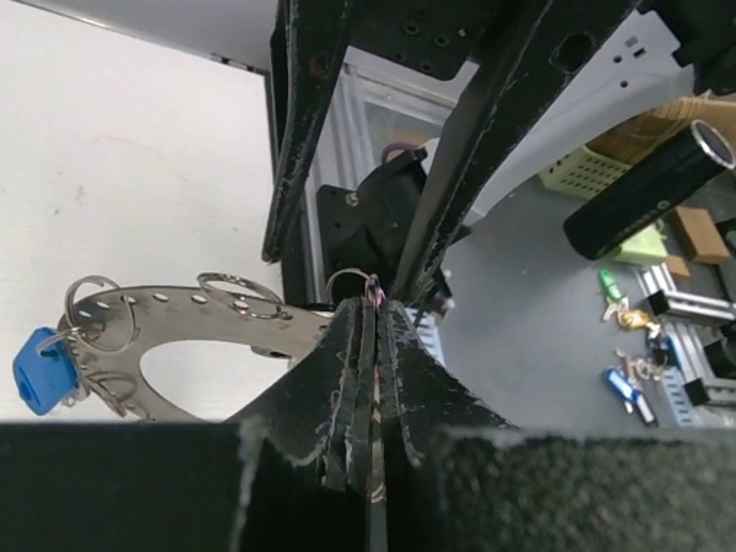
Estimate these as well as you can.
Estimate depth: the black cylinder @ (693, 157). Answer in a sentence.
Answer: From the lens, the black cylinder @ (693, 157) is about 70.1 centimeters away.
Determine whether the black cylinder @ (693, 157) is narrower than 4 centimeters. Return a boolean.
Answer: False
